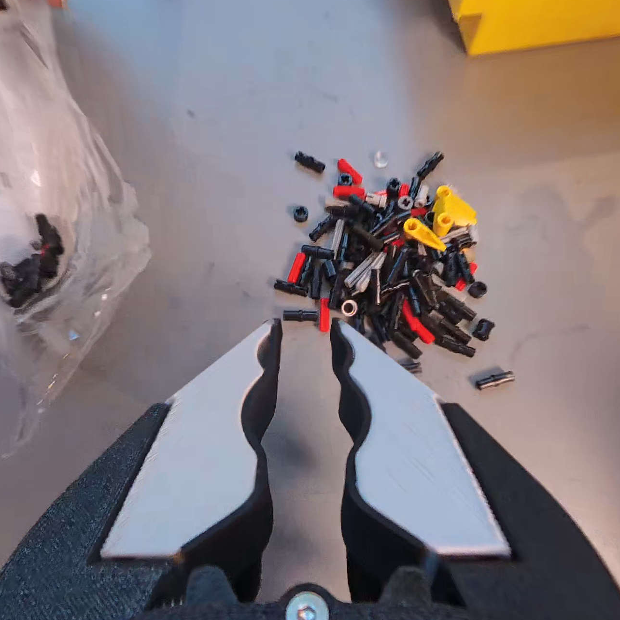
Compared with the spot at <10, 69>, is the spot at <446, 48> closer to the camera? Reply YES or NO.
Answer:
NO.
Need the farther of the spot at <374, 261> and the spot at <213, 131> from the camera. Tell me briefly.
Answer:
Looks like the spot at <213, 131>.
Which is nearer in depth, the spot at <46, 215> or the spot at <401, 270>? Answer in a sentence.
Answer:
The spot at <46, 215> is closer.
